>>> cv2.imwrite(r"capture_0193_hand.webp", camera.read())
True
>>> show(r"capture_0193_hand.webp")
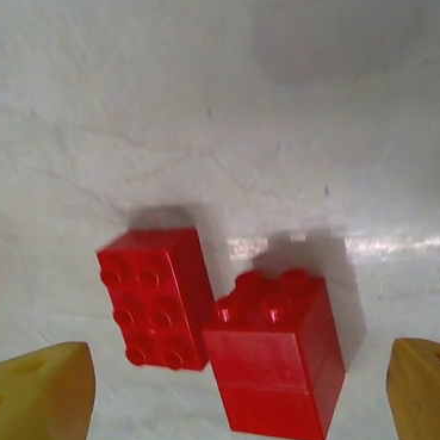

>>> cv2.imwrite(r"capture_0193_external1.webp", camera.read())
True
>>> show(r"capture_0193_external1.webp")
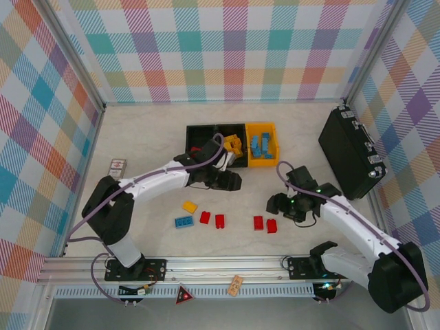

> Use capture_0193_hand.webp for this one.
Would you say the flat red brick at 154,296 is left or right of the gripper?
left
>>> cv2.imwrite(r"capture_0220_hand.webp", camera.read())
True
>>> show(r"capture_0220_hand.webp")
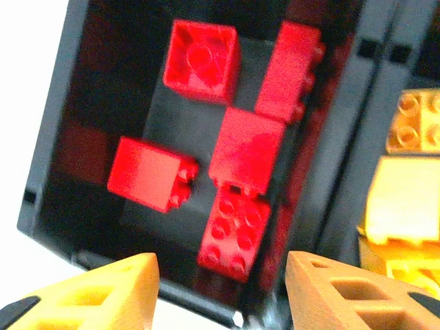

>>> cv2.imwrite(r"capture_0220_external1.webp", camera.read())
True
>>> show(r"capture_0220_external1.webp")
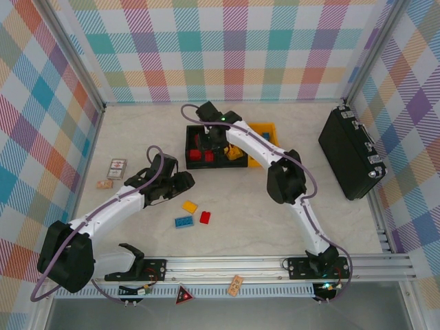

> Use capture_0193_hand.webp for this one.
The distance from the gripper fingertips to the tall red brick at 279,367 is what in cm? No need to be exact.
about 4cm
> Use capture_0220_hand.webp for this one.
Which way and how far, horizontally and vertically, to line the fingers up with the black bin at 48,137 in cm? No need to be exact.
7cm left / 3cm up
